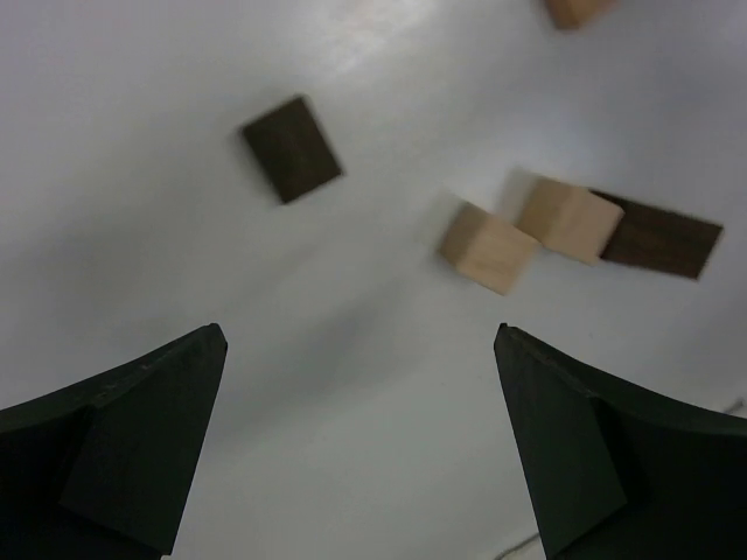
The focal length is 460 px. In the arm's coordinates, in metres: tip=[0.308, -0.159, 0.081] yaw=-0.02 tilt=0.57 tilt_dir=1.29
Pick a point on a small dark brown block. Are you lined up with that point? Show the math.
Small dark brown block: at (286, 140)
Where the gripper would land: (337, 269)
Gap right in the picture ~ -0.020 m
Gap up in the picture ~ 0.060 m
Picture right, in the arm's axes = (cos(yaw), sin(yaw)) = (cos(-0.02), sin(-0.02)) = (1.000, -0.020)
Picture up, in the arm's axes = (-sin(yaw), cos(yaw)) = (0.020, 1.000)
Move = gap right * picture right + gap up * picture up = -0.020 * (1.000, -0.020) + 0.060 * (0.020, 1.000) = (-0.019, 0.060) m
Goal = tip + move = (0.308, -0.159) + (-0.019, 0.060) = (0.289, -0.099) m
Length of the move = sqrt((-0.019)**2 + 0.060**2) = 0.063 m
Lined up (within 0.02 m)? 0.063 >= 0.02, so no
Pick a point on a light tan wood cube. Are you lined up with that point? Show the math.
Light tan wood cube: at (488, 251)
Where the gripper would land: (337, 269)
Gap right in the picture ~ 0.064 m
Gap up in the picture ~ 0.012 m
Picture right, in the arm's axes = (cos(yaw), sin(yaw)) = (cos(-0.02), sin(-0.02)) = (1.000, -0.020)
Picture up, in the arm's axes = (-sin(yaw), cos(yaw)) = (0.020, 1.000)
Move = gap right * picture right + gap up * picture up = 0.064 * (1.000, -0.020) + 0.012 * (0.020, 1.000) = (0.064, 0.011) m
Goal = tip + move = (0.308, -0.159) + (0.064, 0.011) = (0.372, -0.148) m
Length of the move = sqrt(0.064**2 + 0.011**2) = 0.065 m
Lined up (within 0.02 m)? 0.065 >= 0.02, so no
